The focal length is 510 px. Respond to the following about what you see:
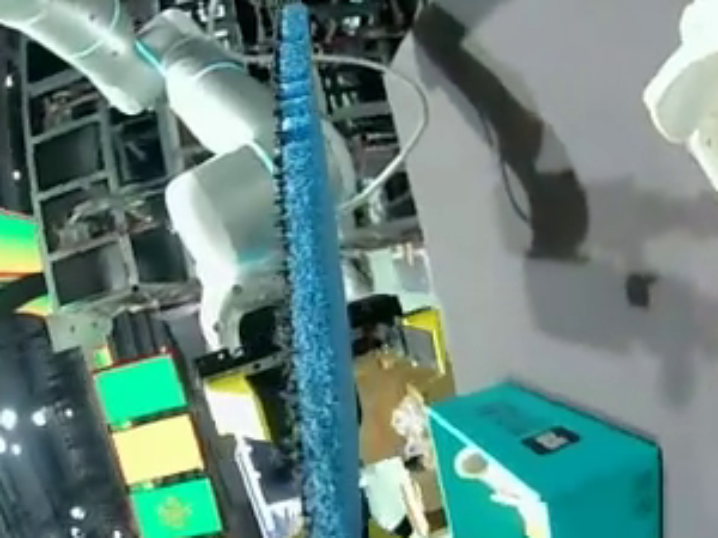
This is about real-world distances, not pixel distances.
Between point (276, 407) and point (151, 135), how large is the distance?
8.287 feet

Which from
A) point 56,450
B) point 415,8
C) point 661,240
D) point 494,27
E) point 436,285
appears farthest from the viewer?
point 56,450

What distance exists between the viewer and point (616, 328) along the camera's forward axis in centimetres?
46.0

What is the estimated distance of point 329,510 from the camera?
0.188ft

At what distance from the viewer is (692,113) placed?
0.589 feet

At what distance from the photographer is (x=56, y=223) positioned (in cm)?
212.6

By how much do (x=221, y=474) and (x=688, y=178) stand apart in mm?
7766

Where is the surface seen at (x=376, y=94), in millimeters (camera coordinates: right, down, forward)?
(93, -967, 2678)

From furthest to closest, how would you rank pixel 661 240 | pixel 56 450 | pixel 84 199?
1. pixel 56 450
2. pixel 84 199
3. pixel 661 240

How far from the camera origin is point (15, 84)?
5490 mm

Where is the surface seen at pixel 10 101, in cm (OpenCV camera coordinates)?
(-469.2, -247.2, 545.4)

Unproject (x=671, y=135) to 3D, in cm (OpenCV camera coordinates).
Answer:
(12.8, -6.0, 17.7)

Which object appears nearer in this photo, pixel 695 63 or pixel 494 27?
pixel 695 63

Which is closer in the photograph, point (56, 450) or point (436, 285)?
point (436, 285)

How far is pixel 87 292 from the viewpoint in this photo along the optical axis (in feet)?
7.134

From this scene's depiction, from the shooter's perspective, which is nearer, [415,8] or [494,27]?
[494,27]

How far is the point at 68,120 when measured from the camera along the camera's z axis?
6.992 ft

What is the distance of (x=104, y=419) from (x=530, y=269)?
783.2 centimetres

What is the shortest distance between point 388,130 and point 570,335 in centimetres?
220.5

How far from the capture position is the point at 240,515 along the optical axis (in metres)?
6.991

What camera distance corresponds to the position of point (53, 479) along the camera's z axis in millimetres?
5601

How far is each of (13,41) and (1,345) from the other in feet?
13.960

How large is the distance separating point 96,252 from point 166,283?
42.6 cm
